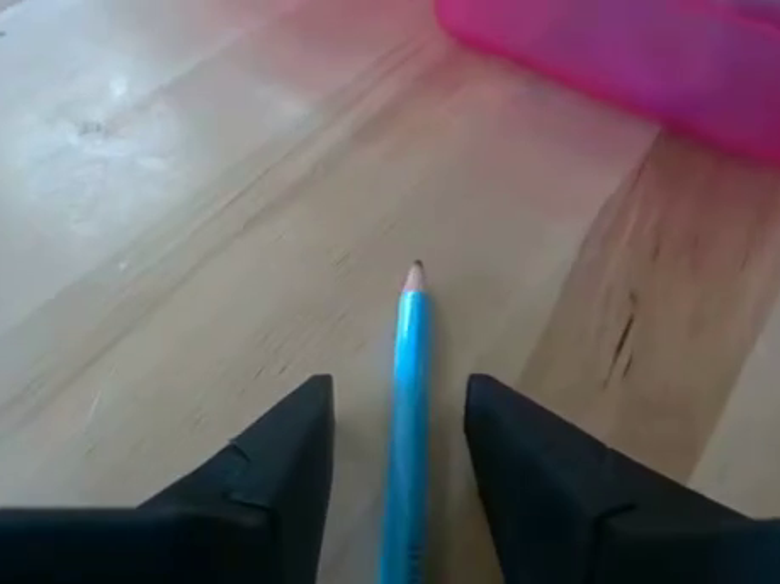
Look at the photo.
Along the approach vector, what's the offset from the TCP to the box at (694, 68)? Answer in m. 0.057 m.
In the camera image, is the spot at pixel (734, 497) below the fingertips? Yes.
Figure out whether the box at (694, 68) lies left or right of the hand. Right.
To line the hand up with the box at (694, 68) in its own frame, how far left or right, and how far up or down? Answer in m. Right 0.077 m / up 0.066 m.
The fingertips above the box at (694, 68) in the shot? No.
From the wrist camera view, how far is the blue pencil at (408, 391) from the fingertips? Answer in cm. 0.7 cm.
